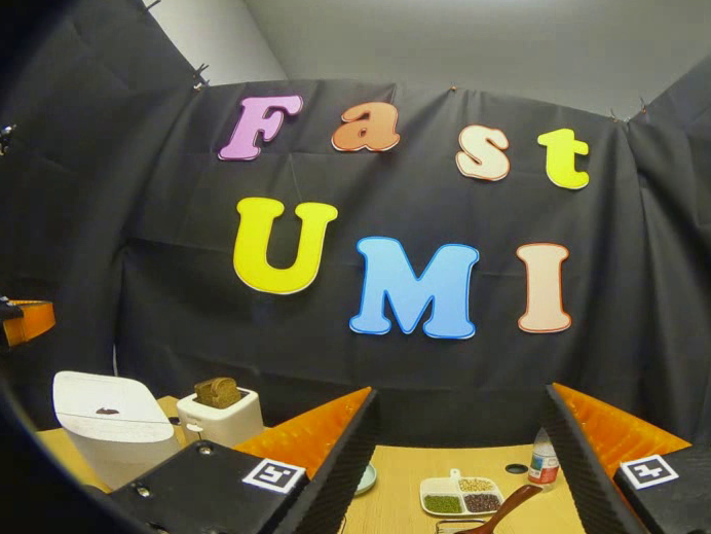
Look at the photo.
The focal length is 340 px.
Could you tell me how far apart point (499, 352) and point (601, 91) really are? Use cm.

239.8 cm

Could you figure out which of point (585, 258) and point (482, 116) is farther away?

point (482, 116)

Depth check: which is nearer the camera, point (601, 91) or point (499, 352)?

point (499, 352)

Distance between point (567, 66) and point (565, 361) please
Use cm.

225.8 cm

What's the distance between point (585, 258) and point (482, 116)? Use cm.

70.9 cm

